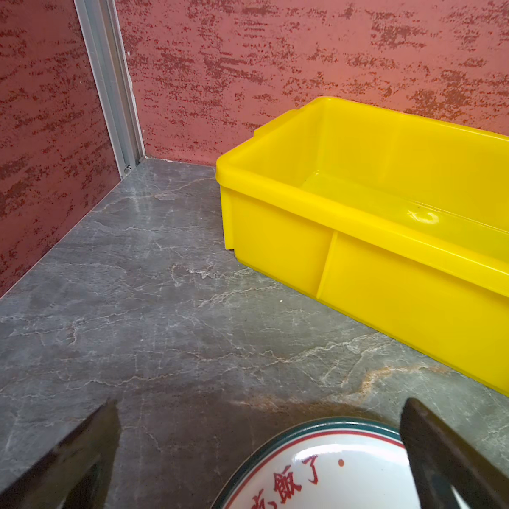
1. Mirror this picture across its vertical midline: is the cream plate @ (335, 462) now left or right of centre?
left
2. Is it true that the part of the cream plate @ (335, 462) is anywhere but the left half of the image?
yes
